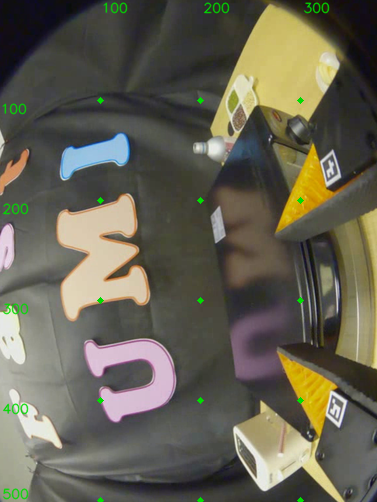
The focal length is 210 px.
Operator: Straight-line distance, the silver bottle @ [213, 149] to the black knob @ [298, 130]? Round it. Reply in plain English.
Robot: The distance separating the silver bottle @ [213, 149] and the black knob @ [298, 130] is roughly 29cm.
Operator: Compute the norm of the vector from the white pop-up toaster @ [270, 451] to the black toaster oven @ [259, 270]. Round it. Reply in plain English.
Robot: distance from the white pop-up toaster @ [270, 451] to the black toaster oven @ [259, 270] is roughly 35cm
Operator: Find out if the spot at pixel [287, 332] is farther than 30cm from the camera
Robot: no
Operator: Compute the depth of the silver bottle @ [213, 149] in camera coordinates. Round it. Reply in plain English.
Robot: The distance from the camera to the silver bottle @ [213, 149] comes out to 43cm.
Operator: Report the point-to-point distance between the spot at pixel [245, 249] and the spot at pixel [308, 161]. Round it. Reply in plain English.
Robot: As the crow flies, the spot at pixel [245, 249] to the spot at pixel [308, 161] is 17cm.
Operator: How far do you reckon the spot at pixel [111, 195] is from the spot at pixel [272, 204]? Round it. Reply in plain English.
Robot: A straight line from the spot at pixel [111, 195] to the spot at pixel [272, 204] would be 57cm long.
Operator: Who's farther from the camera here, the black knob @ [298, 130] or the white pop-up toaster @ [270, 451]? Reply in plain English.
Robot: When the black knob @ [298, 130] and the white pop-up toaster @ [270, 451] are compared by camera distance, the farther is the white pop-up toaster.
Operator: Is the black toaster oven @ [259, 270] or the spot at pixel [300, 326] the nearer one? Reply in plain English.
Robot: Of the two, the black toaster oven @ [259, 270] and the spot at pixel [300, 326], the one nearest the camera is the spot at pixel [300, 326].
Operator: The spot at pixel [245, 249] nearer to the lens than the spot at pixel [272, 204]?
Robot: no
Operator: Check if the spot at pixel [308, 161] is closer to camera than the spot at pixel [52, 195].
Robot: yes
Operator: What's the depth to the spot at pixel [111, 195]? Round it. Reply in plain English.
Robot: The camera sees the spot at pixel [111, 195] at a depth of 61cm.
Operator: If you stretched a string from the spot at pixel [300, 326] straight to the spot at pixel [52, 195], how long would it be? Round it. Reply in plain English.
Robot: A string stretched from the spot at pixel [300, 326] to the spot at pixel [52, 195] would measure 80cm.
